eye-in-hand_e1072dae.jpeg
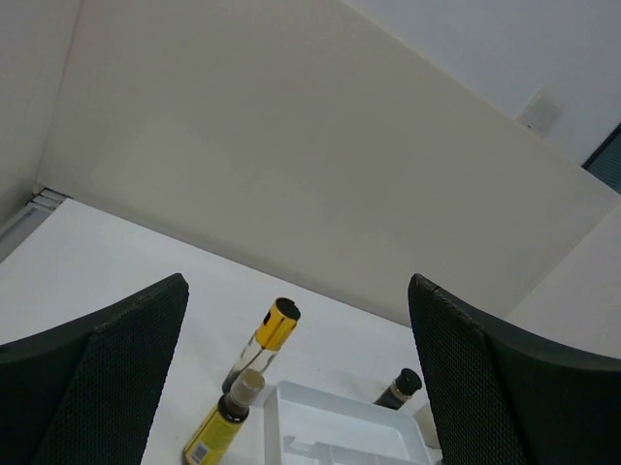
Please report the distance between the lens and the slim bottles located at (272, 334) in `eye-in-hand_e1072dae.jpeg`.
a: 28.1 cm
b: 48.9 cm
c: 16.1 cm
b

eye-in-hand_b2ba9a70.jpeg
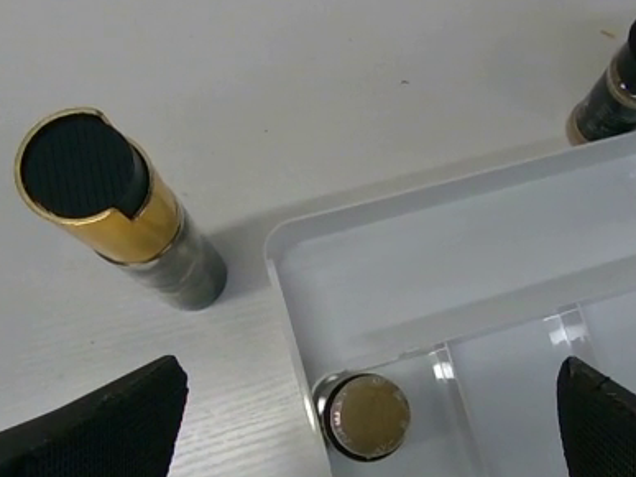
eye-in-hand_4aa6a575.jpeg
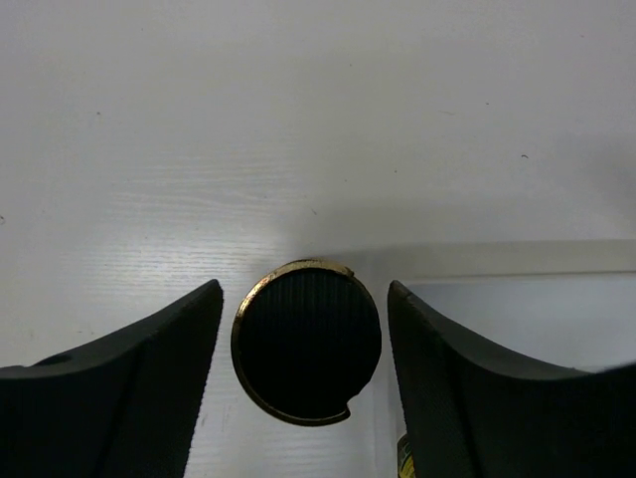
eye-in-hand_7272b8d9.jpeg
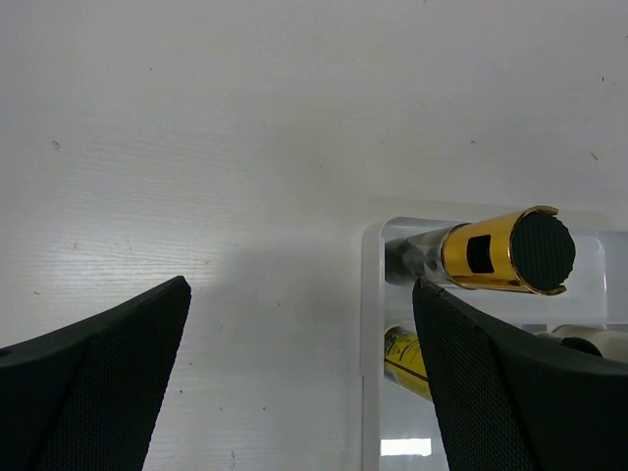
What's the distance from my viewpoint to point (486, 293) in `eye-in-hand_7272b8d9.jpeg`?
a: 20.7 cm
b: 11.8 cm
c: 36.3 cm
c

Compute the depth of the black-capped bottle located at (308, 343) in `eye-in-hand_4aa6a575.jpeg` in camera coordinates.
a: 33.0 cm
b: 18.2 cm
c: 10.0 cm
c

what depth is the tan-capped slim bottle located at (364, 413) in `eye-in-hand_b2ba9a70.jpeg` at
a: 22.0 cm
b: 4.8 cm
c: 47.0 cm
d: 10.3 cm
a

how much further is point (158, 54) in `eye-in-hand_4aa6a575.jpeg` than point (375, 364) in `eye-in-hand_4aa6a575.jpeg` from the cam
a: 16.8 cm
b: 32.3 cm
a

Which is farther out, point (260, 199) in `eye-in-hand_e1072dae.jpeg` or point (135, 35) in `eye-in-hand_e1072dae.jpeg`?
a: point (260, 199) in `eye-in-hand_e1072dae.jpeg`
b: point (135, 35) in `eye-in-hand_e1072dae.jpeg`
a

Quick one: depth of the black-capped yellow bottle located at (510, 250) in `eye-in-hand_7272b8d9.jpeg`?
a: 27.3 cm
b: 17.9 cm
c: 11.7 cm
b

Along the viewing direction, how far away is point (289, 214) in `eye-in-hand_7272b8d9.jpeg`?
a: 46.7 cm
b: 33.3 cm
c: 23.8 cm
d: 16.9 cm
b

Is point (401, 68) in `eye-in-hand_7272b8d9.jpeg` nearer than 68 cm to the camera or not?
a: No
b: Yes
b

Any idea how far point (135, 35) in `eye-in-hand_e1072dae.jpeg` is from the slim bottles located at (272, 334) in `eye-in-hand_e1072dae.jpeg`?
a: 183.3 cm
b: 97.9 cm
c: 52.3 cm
c

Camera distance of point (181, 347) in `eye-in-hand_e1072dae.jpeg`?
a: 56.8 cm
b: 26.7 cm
a

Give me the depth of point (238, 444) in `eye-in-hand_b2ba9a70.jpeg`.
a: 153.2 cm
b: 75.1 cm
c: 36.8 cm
c

